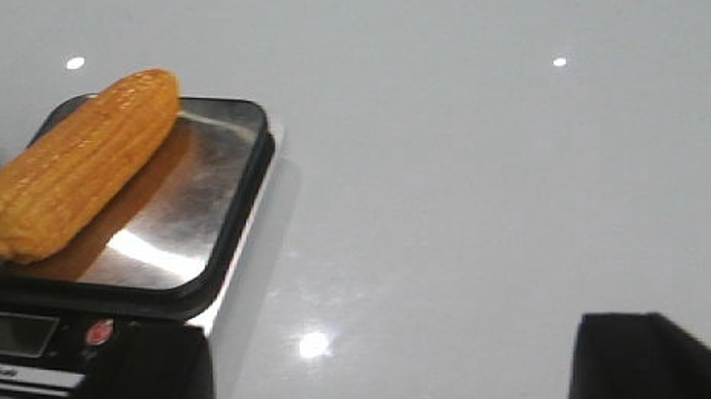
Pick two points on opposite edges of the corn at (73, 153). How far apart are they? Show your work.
True size ≈ 4.5 cm
Endpoints: (51, 130), (113, 195)
Apparent size = √((113 - 51)² + (195 - 130)²) = 90 px
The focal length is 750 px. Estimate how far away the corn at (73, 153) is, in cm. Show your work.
Distance from the camera = focal length · true size / apparent size = 750 · 4.5 / 90 = 37.5 cm
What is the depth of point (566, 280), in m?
0.384
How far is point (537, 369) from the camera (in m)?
0.350
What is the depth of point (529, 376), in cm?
34.8
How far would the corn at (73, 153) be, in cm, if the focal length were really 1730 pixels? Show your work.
Distance from the camera = focal length · true size / apparent size = 1730 · 4.5 / 90 = 86.5 cm
